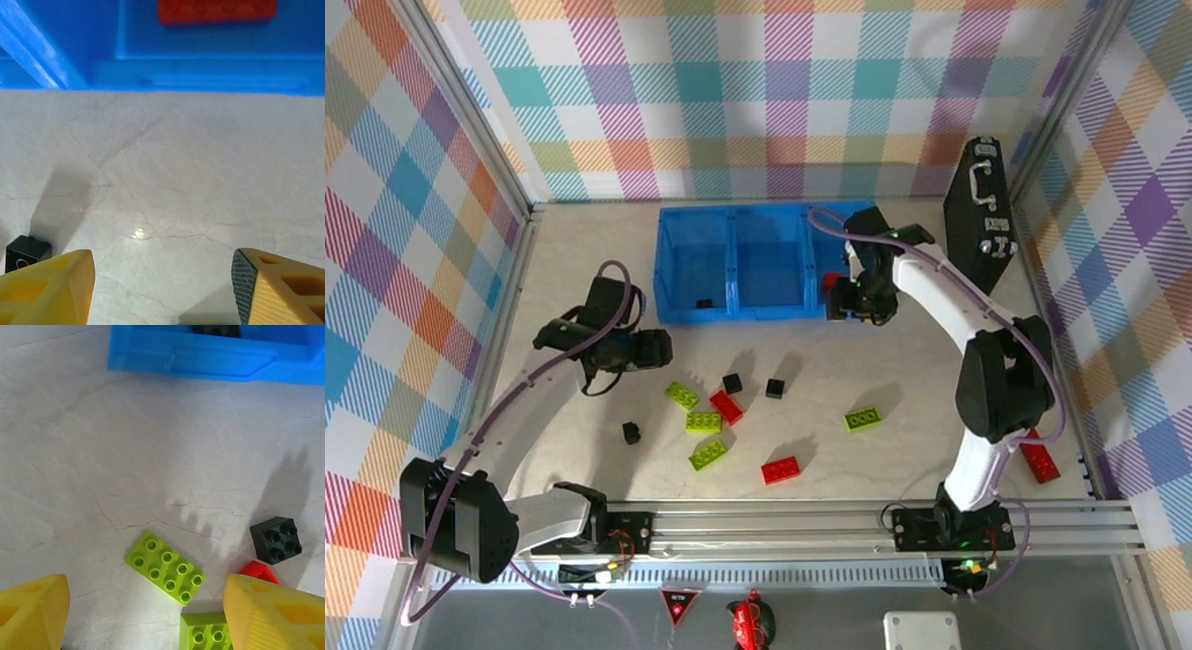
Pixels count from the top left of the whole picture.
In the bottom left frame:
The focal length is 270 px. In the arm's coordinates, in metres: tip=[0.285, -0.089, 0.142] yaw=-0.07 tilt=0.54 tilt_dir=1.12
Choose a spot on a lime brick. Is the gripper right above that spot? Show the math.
Lime brick: pixel (165, 568)
Spot straight below the gripper: (111, 539)
Gap right in the picture ≈ 0.042 m
Gap up in the picture ≈ -0.023 m
Picture right, in the arm's axes = (cos(yaw), sin(yaw)) = (cos(-0.07), sin(-0.07)) = (0.998, -0.070)
Picture up, in the arm's axes = (-sin(yaw), cos(yaw)) = (0.070, 0.998)
Move = gap right · picture right + gap up · picture up = 0.042 · (0.998, -0.070) + (-0.023) · (0.070, 0.998) = (0.040, -0.026) m
New position = tip + move = (0.285, -0.089) + (0.040, -0.026) = (0.325, -0.115) m
Distance to move = √(0.040² + (-0.026)²) = 0.048 m
Lined up (within 0.02 m)? 0.048 ≥ 0.02, so no
